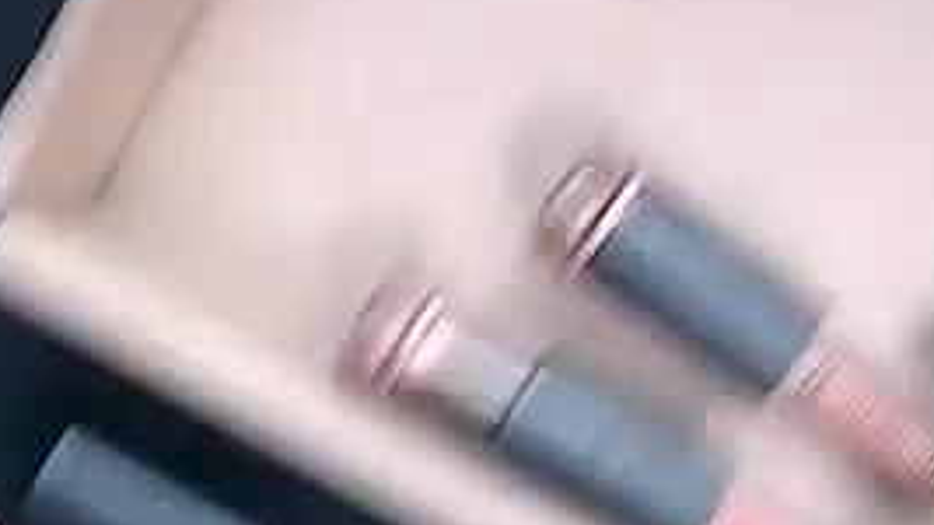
Operator: To grasp the dark grey metal sleeve located at (x=585, y=435), what opening width is needed? (Unit: cm) Just the number.
Robot: 1.7
Operator: Please estimate how far the copper-coloured flanged bolt located at (x=617, y=232) lies from the dark grey metal sleeve located at (x=585, y=435). (Unit: cm) Just the number.
Robot: 3.2
Operator: Whats the length of the dark grey metal sleeve located at (x=585, y=435)
(Unit: cm) Just the number.
Robot: 3.6
